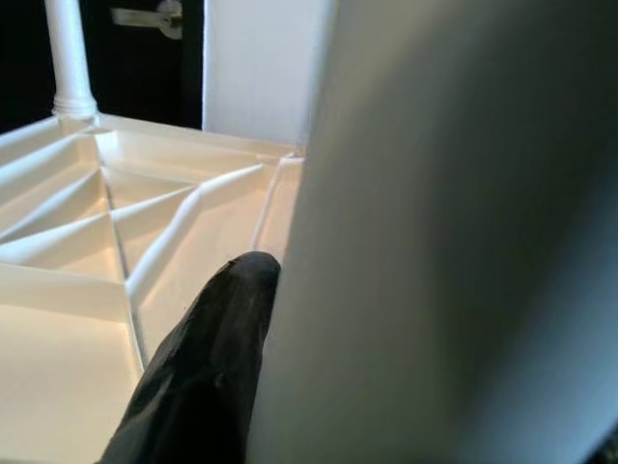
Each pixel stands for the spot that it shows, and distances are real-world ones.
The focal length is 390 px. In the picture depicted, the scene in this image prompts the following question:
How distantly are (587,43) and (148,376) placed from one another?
11.8cm

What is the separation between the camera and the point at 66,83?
500 millimetres

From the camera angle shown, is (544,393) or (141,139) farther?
(141,139)

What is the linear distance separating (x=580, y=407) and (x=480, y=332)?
23mm

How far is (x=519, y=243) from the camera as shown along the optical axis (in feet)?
0.282

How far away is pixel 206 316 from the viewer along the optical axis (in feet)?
0.225

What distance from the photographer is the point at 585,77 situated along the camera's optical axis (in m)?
0.087

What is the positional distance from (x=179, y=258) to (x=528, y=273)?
0.267 m

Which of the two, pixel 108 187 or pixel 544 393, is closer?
pixel 544 393

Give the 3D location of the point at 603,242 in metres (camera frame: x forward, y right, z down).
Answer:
(0.081, 0.061, 0.004)

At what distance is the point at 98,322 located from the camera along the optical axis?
247 mm

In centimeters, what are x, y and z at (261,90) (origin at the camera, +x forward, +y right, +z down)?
(62.4, -7.8, -21.5)

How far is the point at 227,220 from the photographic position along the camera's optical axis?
0.372 metres

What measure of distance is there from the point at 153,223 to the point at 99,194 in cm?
7.1

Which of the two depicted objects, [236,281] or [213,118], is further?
[213,118]

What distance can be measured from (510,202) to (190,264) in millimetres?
256

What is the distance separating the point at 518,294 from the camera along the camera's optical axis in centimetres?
8.4

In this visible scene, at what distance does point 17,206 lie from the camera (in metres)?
0.341

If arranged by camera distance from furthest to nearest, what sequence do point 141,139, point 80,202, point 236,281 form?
point 141,139, point 80,202, point 236,281

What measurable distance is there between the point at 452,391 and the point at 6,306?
0.938 ft

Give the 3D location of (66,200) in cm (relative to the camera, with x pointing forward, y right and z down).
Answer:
(35.2, -22.1, -2.2)

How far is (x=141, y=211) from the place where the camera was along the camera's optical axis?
34.6 centimetres

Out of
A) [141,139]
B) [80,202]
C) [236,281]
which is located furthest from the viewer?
[141,139]
